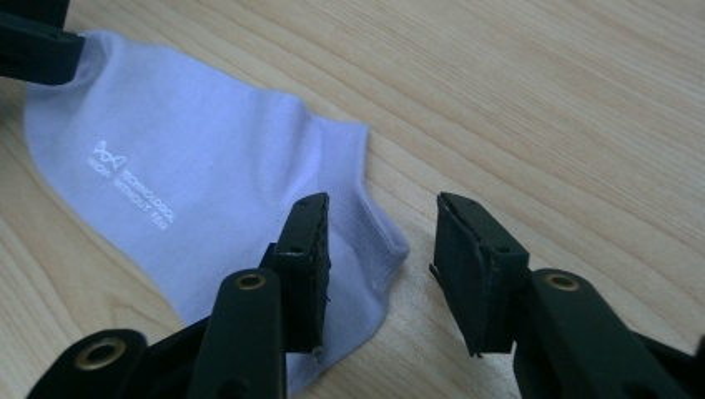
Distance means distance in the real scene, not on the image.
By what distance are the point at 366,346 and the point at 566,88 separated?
12.4 cm

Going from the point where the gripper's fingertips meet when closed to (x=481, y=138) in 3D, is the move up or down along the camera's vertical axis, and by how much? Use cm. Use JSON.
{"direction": "up", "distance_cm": 2.9}

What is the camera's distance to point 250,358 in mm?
51

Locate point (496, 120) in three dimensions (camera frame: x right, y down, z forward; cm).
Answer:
(5.6, -3.0, 14.0)

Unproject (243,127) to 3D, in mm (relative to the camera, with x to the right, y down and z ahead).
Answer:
(-42, -28, 139)

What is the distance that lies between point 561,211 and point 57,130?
200mm

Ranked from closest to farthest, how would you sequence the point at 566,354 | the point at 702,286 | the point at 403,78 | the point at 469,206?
the point at 566,354 → the point at 469,206 → the point at 702,286 → the point at 403,78

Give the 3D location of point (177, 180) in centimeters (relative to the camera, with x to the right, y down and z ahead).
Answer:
(-6.7, -0.7, 13.8)

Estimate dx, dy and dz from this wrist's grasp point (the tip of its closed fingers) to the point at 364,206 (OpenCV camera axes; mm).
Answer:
(-5, -4, -11)

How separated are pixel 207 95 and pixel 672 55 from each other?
0.628 feet

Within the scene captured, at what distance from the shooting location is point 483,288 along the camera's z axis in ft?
0.236

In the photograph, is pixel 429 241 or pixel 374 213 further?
pixel 429 241

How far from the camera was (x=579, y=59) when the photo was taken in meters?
0.148

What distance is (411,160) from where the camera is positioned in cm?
13.6

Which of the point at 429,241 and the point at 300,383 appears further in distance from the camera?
the point at 429,241

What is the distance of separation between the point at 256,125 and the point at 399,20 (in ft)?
0.279

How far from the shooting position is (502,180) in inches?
5.10

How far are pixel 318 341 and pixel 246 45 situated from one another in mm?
144

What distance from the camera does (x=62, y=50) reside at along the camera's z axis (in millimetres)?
141

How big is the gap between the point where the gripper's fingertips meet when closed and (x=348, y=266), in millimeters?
20

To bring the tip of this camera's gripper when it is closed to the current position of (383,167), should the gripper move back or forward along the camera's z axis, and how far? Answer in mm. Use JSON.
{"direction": "forward", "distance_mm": 24}

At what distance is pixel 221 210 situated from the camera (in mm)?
129

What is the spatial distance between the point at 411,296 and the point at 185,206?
8.7 centimetres

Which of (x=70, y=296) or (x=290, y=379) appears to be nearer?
(x=290, y=379)

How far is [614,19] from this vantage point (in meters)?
0.154

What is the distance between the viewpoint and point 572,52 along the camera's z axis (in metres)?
0.149

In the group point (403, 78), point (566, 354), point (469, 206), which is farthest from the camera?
point (403, 78)
